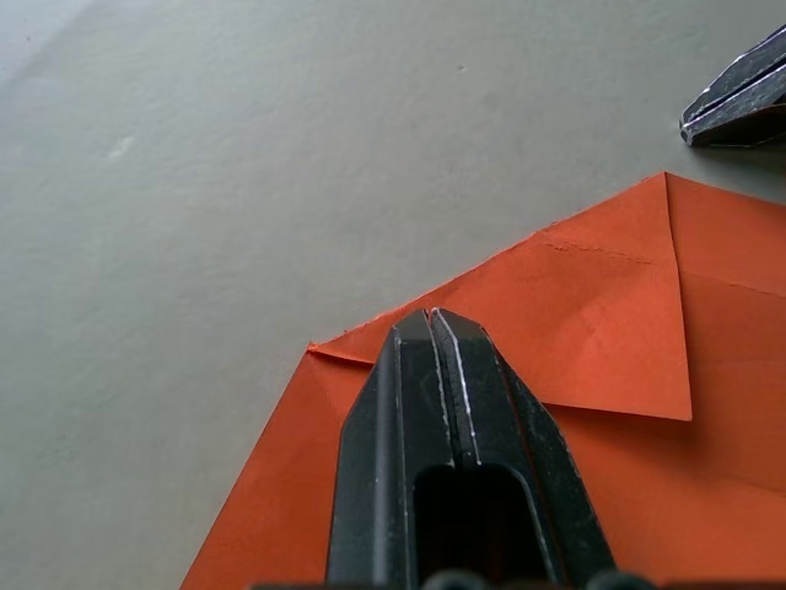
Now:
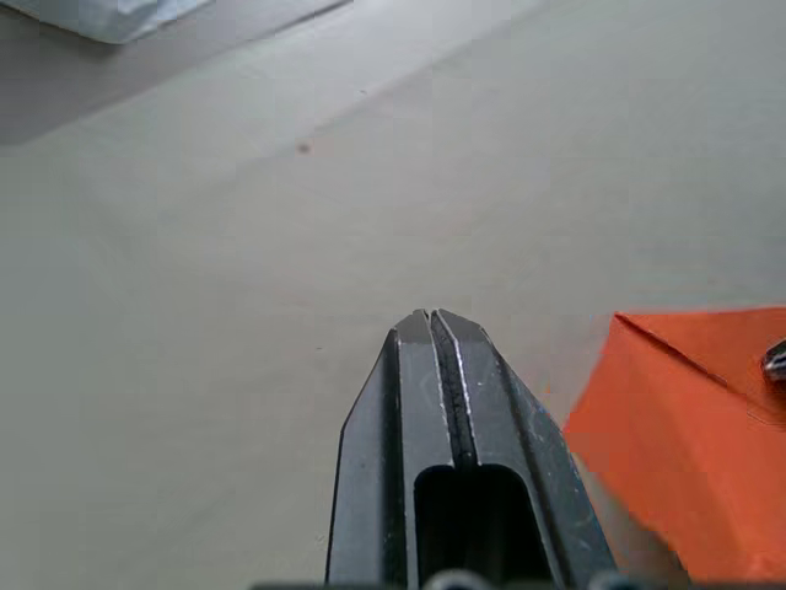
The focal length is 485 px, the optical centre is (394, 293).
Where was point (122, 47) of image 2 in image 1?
out of view
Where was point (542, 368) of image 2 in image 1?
[225, 470]
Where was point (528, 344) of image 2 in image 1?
[204, 440]
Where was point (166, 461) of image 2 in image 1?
out of view
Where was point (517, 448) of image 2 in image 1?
on the gripper
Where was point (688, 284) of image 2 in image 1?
[414, 254]
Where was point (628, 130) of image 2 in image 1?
[319, 62]
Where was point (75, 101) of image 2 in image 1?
out of view
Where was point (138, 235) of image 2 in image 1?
out of view
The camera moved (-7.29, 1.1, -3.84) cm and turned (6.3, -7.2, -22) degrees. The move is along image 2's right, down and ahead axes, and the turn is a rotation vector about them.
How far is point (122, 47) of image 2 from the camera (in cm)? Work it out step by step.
Match in image 1: out of view, so can't triangulate
Depth by eye ≈ 18.4 cm
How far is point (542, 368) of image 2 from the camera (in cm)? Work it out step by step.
Match in image 1: (225, 470)
Lens distortion: small
With the camera's turn undone = (225, 470) rotated by (-6.3, 7.2, 22) degrees = (221, 457)
Parallax in x = 221 - 542 = -321 px
Pixels from centre = 221 - 394 = -173 px
Depth = (focal length × move right - pixels from centre × move ahead) / parallax = (485 × (-7.29) - (-173) × (-3.84)) / (-321) = (-3535.65 - 664.32) / (-321) = -4199.97 / (-321) = 13.1 cm
